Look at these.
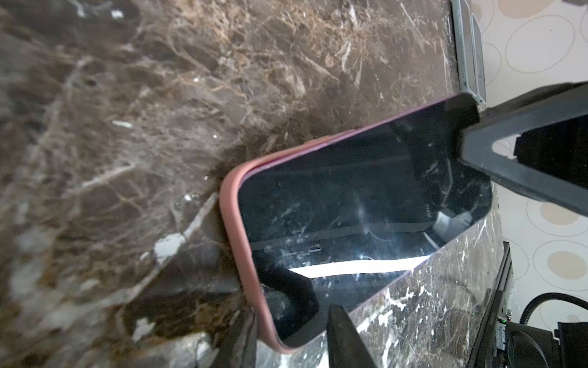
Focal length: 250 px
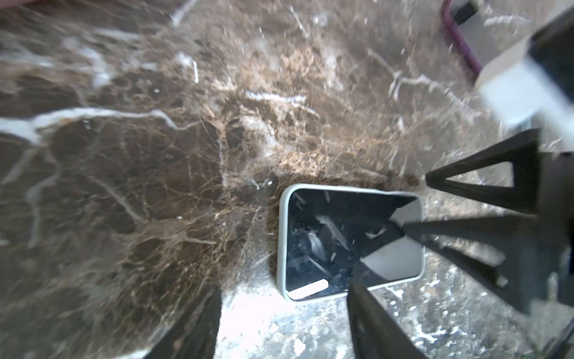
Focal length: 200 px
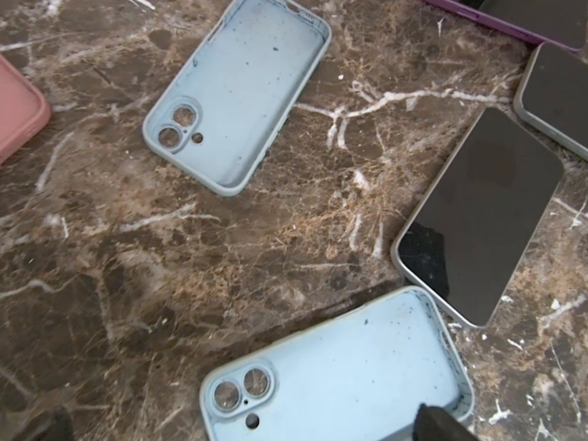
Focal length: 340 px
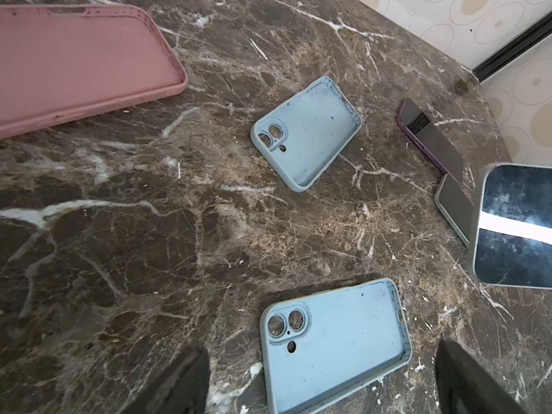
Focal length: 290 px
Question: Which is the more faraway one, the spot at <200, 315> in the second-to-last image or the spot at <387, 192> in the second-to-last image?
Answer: the spot at <387, 192> in the second-to-last image

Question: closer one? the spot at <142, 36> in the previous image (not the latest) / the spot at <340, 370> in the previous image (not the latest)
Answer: the spot at <340, 370> in the previous image (not the latest)

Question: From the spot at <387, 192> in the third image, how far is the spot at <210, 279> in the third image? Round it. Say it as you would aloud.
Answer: thirteen centimetres

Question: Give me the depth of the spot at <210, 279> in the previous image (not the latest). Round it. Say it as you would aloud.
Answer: twenty centimetres

